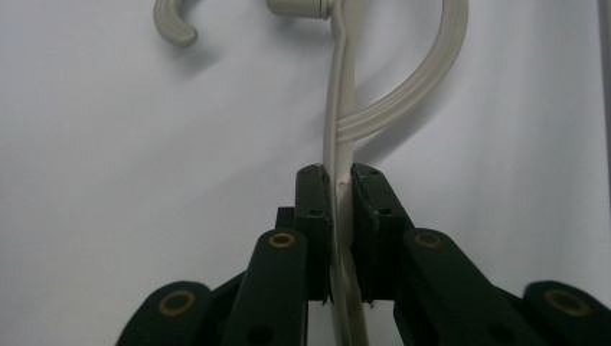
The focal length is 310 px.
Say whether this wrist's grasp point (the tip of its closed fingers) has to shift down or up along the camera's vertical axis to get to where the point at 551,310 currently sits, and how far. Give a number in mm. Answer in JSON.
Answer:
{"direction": "down", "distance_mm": 17}

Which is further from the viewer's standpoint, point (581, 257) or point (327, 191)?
point (581, 257)

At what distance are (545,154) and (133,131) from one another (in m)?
0.17

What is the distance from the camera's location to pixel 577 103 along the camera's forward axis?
0.444ft

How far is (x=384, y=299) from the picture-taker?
0.263ft

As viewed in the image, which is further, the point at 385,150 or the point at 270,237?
the point at 385,150

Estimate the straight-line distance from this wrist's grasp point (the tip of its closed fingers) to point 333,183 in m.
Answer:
0.02

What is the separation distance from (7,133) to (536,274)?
0.23m

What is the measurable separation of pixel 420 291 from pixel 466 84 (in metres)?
0.11

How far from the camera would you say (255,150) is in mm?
132

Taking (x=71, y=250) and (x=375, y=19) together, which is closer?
(x=71, y=250)

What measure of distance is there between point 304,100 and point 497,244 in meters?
0.10

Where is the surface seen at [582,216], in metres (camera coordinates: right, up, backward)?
(0.109, -0.017, -0.122)

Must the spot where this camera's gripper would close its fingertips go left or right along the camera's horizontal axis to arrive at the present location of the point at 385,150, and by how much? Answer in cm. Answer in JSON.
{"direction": "right", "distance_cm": 2.4}

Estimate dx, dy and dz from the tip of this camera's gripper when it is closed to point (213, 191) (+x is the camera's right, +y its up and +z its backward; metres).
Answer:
(-0.047, 0.000, -0.014)

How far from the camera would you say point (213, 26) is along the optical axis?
0.15m

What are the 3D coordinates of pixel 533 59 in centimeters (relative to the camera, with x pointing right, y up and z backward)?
(10.4, 5.2, -14.2)

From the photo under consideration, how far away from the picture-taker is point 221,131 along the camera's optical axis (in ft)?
0.44

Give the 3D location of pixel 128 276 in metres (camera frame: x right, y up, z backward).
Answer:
(-0.067, -0.039, -0.118)

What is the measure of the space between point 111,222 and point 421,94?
0.411 feet

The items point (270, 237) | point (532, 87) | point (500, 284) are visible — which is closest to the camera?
point (270, 237)

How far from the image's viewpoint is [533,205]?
0.404ft

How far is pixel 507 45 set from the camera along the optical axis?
14.4 centimetres

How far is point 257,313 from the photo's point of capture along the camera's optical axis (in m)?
0.05

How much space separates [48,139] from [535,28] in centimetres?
22.8

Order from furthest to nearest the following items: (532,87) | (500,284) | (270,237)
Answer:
(532,87) → (500,284) → (270,237)

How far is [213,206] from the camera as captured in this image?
0.12 meters
